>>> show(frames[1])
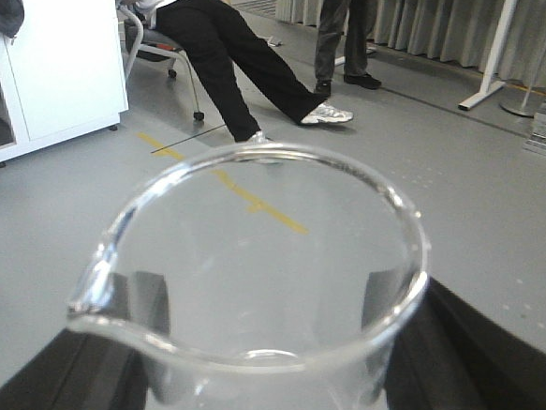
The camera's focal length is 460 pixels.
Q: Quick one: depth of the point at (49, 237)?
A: Roughly 1.67m.
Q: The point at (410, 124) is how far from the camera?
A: Roughly 2.68m.
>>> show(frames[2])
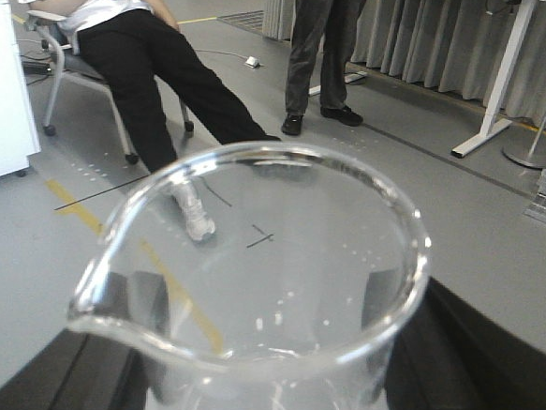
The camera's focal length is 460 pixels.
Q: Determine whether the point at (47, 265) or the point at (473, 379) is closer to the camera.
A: The point at (473, 379).
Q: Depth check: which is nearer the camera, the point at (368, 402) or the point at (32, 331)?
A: The point at (368, 402).
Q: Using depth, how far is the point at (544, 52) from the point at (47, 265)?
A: Roughly 2.77m.
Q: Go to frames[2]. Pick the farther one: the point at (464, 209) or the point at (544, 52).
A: The point at (544, 52).
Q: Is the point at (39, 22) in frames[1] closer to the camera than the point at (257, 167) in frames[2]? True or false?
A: False.
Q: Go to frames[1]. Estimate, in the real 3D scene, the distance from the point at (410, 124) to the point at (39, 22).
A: Roughly 1.95m.
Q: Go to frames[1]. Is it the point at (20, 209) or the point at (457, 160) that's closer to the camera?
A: The point at (20, 209).
